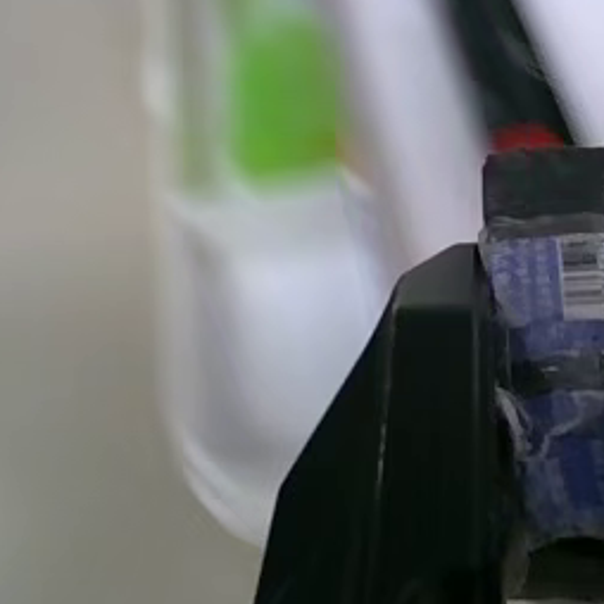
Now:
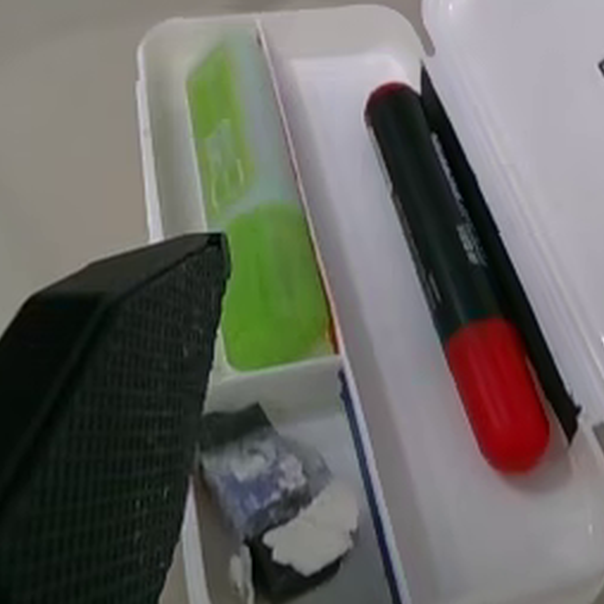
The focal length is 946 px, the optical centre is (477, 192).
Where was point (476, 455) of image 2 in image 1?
hidden
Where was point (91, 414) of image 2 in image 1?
on the gripper
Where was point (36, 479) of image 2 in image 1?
on the gripper
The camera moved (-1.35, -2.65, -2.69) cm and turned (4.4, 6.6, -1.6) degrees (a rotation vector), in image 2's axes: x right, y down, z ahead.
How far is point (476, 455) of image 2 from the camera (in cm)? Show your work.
In image 1: hidden, so can't triangulate
Depth ≈ 22.2 cm
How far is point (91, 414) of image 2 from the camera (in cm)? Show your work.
In image 1: it moves with the camera, so can't triangulate
Depth ≈ 6.7 cm
